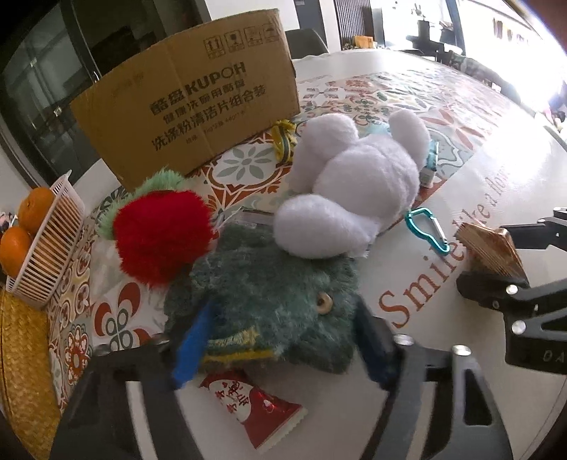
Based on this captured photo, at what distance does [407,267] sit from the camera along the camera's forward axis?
12.6cm

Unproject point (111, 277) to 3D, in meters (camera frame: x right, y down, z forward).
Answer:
(-0.176, 0.038, 0.174)

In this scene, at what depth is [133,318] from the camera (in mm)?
144

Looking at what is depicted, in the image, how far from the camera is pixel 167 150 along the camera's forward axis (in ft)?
0.618

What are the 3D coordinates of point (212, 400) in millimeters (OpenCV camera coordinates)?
(-43, 100, 104)

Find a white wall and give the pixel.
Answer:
[248, 7]

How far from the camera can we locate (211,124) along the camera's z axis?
0.651ft

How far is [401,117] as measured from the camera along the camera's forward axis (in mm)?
128

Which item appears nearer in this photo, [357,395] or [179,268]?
[357,395]

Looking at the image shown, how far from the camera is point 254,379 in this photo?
109 mm

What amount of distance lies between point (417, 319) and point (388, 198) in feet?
0.246

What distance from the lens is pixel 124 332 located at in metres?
0.139

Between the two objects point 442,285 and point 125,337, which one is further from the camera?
point 125,337

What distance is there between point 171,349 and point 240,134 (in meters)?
0.230

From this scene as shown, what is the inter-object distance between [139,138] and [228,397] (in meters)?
0.223

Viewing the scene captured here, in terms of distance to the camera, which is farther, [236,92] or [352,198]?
[236,92]

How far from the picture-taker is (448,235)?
0.130 meters

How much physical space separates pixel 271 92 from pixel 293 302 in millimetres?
228

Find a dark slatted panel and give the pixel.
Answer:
[358, 17]
